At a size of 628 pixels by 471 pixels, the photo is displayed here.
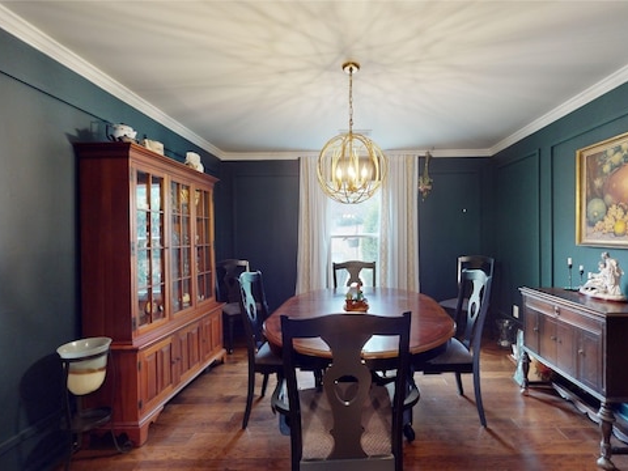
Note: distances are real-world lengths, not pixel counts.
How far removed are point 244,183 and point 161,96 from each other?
74.8 inches

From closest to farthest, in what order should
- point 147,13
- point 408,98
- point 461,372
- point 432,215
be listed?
1. point 147,13
2. point 461,372
3. point 408,98
4. point 432,215

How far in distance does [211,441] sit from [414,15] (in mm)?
2784

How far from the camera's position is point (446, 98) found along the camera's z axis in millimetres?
2626

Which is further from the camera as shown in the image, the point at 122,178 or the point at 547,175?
the point at 547,175

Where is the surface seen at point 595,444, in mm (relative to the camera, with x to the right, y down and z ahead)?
(1775, 1312, 1897)

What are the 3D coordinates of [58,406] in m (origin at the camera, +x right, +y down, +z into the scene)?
(-1.52, 1.03, 2.21)

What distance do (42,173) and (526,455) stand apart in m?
3.28

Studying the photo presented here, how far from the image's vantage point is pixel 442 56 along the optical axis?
200 centimetres

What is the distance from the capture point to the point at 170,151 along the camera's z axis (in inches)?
136

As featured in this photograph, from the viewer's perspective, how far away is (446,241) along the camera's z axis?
4268mm

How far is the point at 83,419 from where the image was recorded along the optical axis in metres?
2.13

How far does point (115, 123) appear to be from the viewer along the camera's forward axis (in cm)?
268

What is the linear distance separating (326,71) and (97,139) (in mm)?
1650

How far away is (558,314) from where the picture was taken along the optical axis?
82.0 inches

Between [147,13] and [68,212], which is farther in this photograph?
[68,212]

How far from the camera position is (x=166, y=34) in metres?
1.96

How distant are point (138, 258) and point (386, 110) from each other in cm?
230

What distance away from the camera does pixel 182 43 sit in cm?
205

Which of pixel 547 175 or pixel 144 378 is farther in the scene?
pixel 547 175

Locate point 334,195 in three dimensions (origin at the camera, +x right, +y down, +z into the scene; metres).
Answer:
(0.18, -0.32, 2.70)

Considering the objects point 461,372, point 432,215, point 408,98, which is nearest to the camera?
point 461,372

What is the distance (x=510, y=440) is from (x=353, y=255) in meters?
2.83
